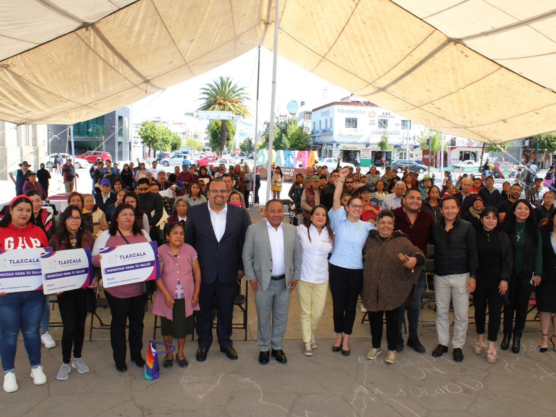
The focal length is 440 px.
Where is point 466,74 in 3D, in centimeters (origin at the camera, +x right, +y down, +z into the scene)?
(287, -204, 666)

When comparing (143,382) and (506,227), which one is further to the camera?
(506,227)

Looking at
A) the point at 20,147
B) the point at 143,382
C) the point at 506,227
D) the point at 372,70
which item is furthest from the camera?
the point at 20,147

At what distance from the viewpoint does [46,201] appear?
33.3ft

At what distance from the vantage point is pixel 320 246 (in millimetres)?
4399

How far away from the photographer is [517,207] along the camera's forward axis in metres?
4.70

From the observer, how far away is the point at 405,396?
377cm

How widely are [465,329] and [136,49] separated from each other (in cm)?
638

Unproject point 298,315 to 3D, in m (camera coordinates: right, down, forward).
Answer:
(0.27, 1.41, 5.73)

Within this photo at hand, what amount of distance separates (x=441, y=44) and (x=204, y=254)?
4573mm

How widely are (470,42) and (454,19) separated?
24.1 inches

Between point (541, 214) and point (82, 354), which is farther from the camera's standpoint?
point (541, 214)

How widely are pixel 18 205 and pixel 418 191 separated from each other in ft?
12.4

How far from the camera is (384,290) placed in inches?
168

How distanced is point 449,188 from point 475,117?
66.8 inches

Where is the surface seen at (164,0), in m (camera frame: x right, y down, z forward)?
(-1.54, -2.82, 5.91)

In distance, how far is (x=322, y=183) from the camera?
953 centimetres

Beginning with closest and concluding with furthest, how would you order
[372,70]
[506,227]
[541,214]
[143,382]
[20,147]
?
1. [143,382]
2. [506,227]
3. [541,214]
4. [372,70]
5. [20,147]

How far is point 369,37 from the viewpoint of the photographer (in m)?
7.05

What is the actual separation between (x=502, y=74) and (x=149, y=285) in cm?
556

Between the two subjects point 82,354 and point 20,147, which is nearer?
point 82,354

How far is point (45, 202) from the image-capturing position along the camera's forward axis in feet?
32.5

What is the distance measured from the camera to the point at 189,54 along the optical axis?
29.6 ft
